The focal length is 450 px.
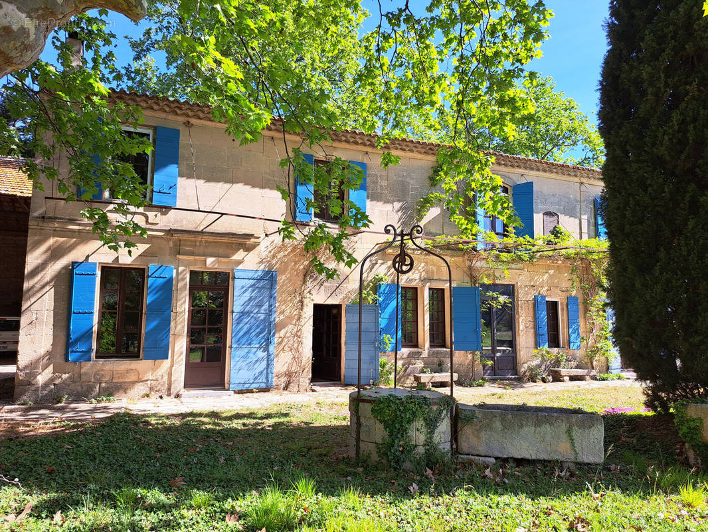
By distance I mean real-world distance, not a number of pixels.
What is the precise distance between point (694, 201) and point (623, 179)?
835 millimetres

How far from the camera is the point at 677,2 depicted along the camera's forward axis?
5.43 m

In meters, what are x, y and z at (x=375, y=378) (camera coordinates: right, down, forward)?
(0.48, 2.49, 9.97)

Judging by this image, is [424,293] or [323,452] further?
[424,293]

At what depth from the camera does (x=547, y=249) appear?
10.2m

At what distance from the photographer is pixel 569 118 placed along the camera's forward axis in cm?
1778

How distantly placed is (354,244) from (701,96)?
667 centimetres

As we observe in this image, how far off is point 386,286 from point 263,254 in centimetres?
290

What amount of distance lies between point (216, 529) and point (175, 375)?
603 cm

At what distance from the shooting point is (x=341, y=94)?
14219 millimetres

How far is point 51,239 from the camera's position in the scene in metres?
7.90

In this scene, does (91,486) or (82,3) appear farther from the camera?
(91,486)

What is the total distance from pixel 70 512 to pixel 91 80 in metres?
4.48

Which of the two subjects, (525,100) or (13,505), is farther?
(525,100)

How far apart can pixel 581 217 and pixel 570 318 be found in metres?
2.92

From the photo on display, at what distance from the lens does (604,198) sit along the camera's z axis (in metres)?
6.16

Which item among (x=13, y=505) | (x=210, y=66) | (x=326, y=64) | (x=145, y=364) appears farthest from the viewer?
(x=326, y=64)

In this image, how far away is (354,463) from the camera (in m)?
4.45

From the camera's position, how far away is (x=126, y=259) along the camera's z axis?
8.27 meters

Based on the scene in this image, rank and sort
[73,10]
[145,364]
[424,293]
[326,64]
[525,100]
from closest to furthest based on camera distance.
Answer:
[73,10] < [525,100] < [145,364] < [424,293] < [326,64]

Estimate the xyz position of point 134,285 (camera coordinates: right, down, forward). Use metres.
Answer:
(-4.21, 0.38, 8.58)

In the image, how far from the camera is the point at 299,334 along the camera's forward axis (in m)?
9.65

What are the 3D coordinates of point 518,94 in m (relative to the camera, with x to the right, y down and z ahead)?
(2.05, -2.13, 5.58)
